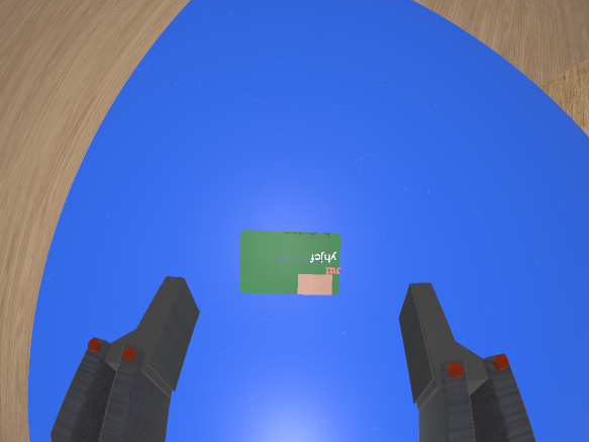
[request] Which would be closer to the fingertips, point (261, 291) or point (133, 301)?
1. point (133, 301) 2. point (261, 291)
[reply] 2
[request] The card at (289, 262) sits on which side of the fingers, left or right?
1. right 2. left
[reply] 2
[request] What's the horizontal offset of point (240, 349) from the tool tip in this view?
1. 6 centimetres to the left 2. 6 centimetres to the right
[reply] 1
